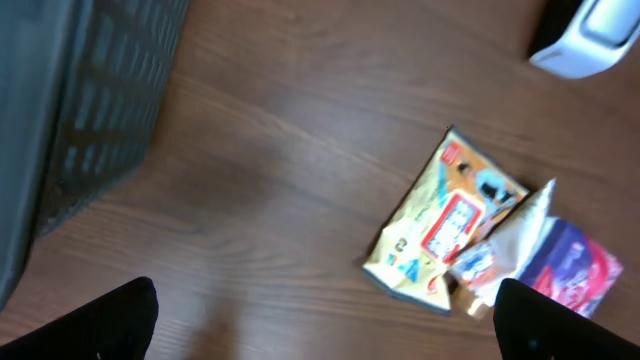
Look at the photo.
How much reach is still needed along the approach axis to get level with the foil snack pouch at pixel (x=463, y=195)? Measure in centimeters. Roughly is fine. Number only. 30
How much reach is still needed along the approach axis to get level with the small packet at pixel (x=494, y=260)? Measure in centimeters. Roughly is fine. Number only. 25
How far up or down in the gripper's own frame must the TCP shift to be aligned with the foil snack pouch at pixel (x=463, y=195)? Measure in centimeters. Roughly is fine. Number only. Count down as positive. 13
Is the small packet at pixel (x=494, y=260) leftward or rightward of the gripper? right
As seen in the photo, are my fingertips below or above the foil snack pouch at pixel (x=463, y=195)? below
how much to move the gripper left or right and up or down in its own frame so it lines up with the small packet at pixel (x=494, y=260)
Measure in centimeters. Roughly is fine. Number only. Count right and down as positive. (22, 19)
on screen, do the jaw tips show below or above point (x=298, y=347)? above
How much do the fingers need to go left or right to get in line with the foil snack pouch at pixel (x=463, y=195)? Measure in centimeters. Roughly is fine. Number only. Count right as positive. 18
